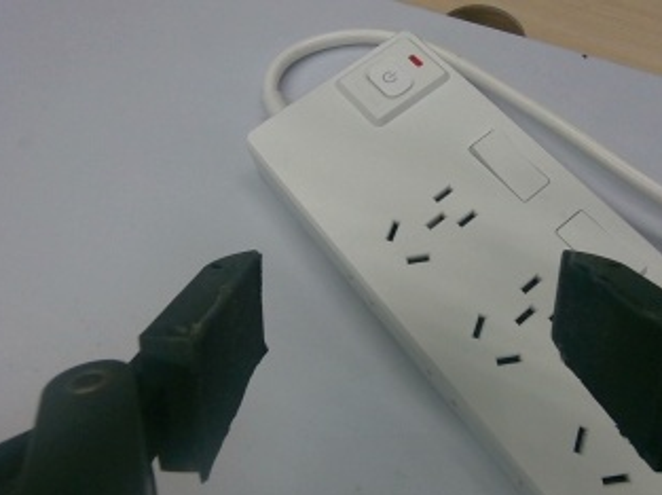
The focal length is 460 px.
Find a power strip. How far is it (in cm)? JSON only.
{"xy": [445, 210], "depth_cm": 16.5}
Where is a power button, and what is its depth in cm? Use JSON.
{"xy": [392, 79], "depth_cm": 18.3}
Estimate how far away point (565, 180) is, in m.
0.166
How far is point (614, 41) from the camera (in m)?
0.248
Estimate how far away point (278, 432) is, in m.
0.165
